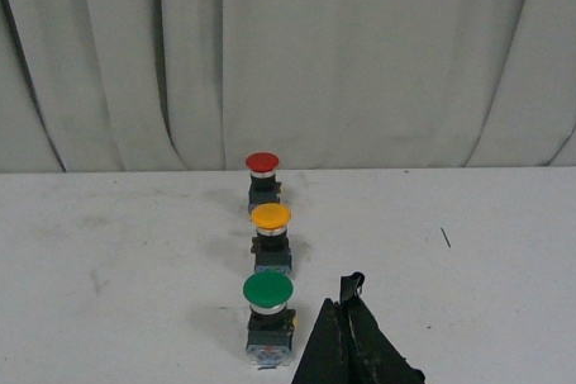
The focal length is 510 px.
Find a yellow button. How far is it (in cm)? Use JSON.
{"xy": [269, 217], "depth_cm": 47.0}
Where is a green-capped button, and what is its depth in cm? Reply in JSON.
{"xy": [269, 289], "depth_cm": 38.5}
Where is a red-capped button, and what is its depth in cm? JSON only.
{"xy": [260, 162], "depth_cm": 57.2}
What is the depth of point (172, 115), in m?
0.650
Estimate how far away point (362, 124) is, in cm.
66.1
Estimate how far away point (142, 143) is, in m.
0.679
